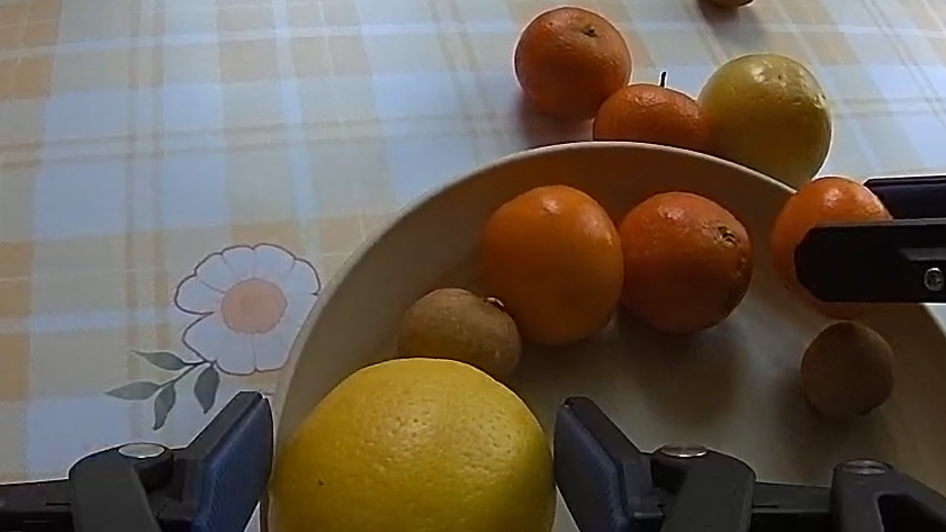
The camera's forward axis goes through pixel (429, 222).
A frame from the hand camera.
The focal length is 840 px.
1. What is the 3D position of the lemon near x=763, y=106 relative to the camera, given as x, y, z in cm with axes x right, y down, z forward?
(10.8, -3.3, 24.0)
